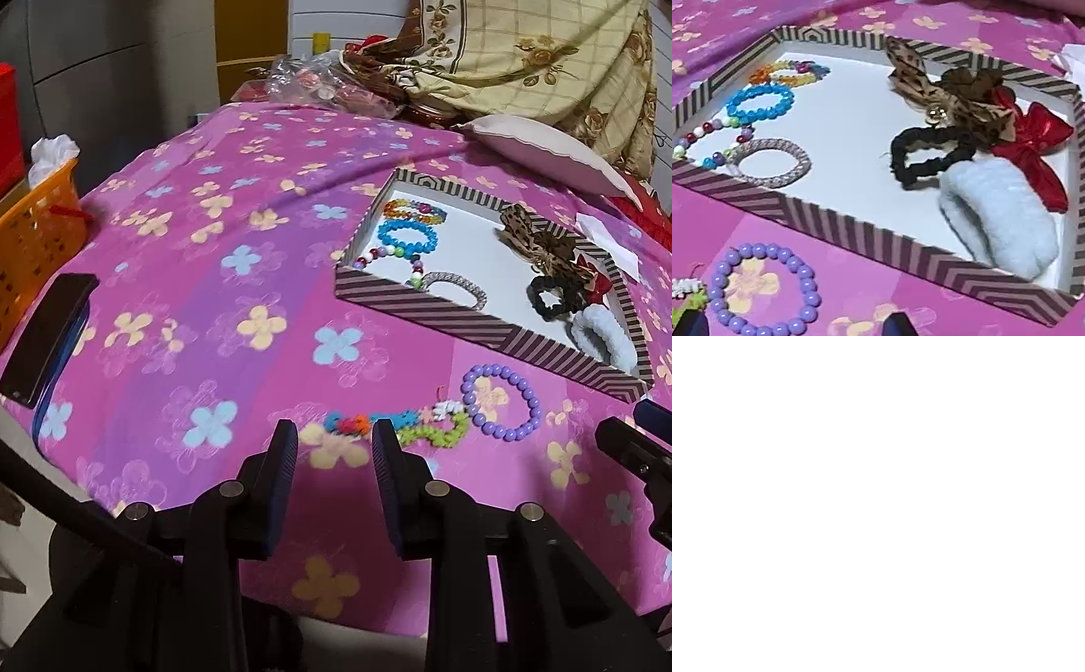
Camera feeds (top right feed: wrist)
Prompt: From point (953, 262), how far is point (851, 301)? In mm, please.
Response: 64 millimeters.

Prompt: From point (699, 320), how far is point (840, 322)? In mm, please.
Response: 111 millimeters.

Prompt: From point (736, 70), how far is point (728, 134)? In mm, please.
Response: 82 millimeters.

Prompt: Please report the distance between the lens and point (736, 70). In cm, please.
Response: 35.2 centimeters.

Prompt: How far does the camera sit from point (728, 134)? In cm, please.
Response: 31.1 centimeters.

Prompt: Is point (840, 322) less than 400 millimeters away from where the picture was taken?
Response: Yep.

